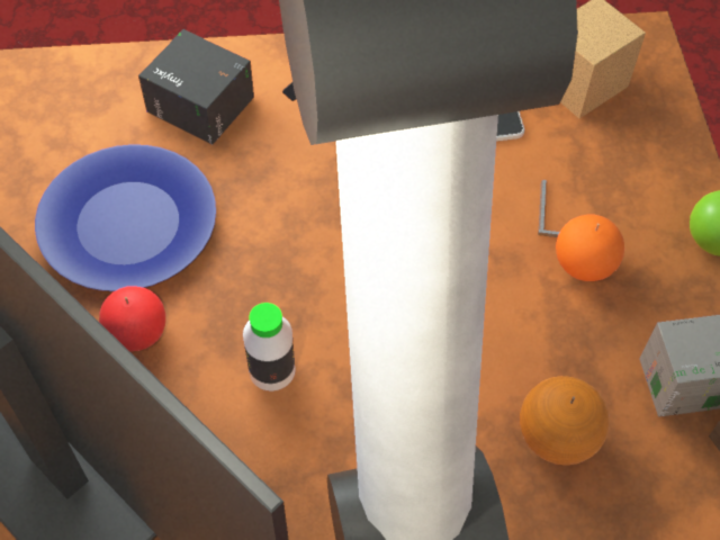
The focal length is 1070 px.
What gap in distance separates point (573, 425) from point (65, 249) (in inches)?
21.67

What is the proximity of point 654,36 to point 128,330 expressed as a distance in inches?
29.05

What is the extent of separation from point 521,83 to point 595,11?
816mm

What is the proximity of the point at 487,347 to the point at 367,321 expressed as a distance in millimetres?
521

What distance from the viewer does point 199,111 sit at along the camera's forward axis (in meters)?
1.174

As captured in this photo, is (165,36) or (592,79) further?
(165,36)

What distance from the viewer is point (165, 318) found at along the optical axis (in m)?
1.061

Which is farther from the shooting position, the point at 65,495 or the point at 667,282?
the point at 667,282

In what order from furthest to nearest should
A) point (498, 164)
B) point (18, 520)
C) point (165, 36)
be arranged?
point (165, 36)
point (498, 164)
point (18, 520)

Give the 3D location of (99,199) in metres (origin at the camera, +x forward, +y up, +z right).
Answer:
(1.166, 0.077, -0.284)

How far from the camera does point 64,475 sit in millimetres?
943

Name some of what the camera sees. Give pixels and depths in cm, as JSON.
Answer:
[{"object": "box", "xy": [197, 86], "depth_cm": 117.9}, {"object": "bottle", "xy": [269, 348], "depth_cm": 98.3}, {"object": "plate", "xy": [125, 217], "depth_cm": 115.4}]

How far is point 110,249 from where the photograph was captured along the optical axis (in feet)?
3.712

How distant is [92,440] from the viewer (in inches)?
31.45

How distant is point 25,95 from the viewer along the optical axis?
125.1cm

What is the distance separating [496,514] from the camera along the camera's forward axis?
73.0 centimetres

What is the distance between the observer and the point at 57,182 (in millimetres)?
1161

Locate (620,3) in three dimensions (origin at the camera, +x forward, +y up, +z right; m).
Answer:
(2.510, 0.625, 0.612)
